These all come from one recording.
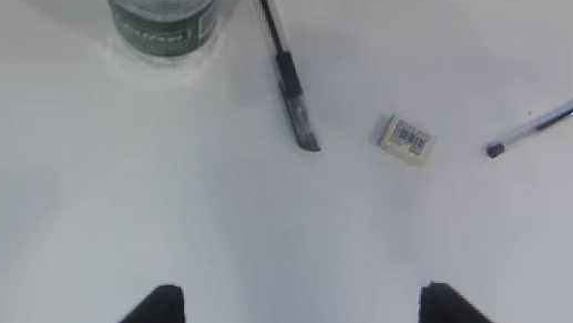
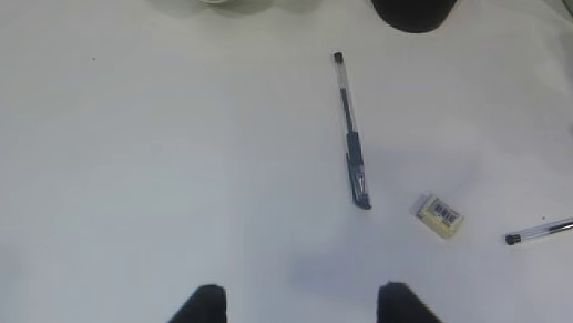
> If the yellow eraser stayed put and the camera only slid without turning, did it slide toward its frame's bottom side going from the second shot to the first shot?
yes
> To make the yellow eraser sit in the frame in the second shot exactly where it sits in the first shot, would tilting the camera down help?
yes
